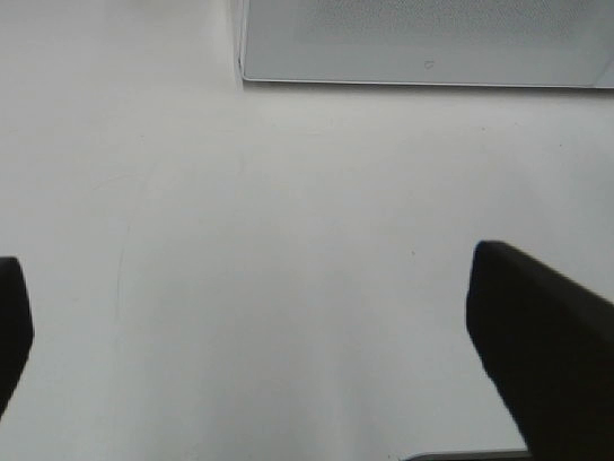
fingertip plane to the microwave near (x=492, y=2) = 38.8 centimeters
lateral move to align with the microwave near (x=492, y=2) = 21.0 centimeters to the right
